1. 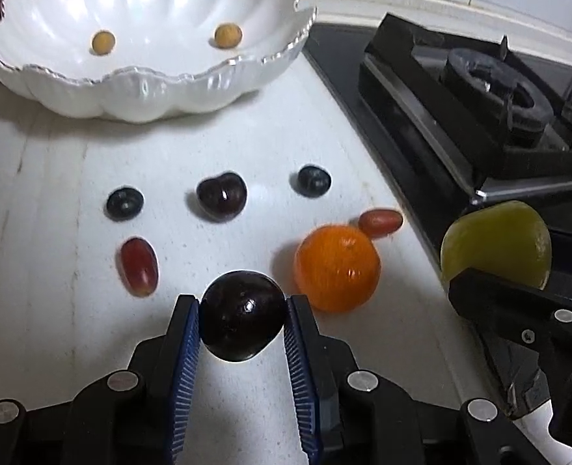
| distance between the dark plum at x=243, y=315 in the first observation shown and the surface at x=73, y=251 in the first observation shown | 5.4 in |
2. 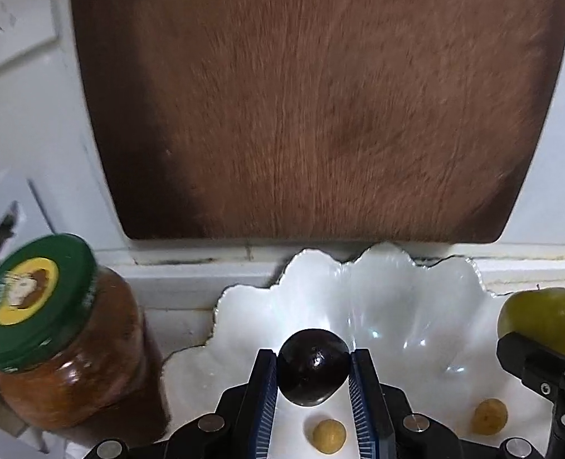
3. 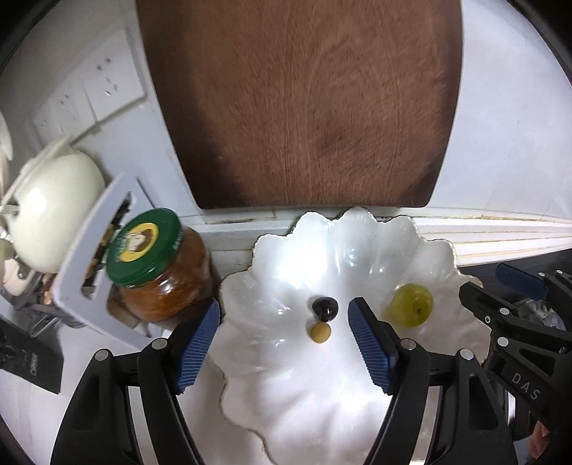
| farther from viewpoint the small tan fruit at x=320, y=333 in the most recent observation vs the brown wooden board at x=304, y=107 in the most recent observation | The small tan fruit |
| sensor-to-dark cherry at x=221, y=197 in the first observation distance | 8.6 in |
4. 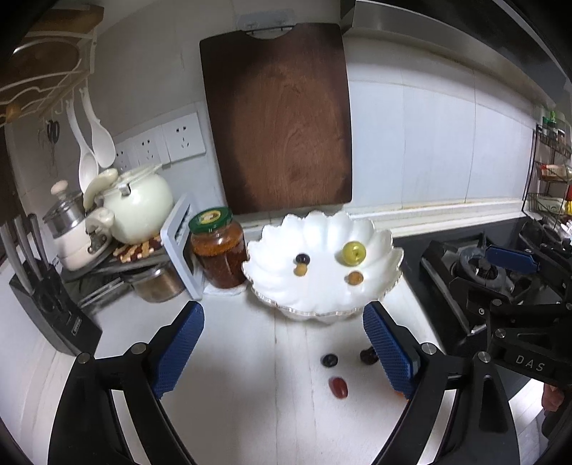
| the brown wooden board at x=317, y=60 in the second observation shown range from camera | 6.0 in |
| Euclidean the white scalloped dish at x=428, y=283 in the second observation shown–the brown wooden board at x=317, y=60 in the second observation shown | 7.2 in |
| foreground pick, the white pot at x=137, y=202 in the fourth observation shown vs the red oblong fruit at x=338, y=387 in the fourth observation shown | The red oblong fruit |
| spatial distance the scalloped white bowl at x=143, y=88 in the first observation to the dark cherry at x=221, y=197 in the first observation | 3.1 in |
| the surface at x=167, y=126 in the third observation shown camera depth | 6.4 in |
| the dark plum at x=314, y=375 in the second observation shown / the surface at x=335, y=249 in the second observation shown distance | 6.3 in |
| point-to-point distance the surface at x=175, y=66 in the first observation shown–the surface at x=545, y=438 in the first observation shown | 15.4 in |
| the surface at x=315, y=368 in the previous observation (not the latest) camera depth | 8.0 in |
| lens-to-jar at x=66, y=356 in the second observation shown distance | 4.8 in |
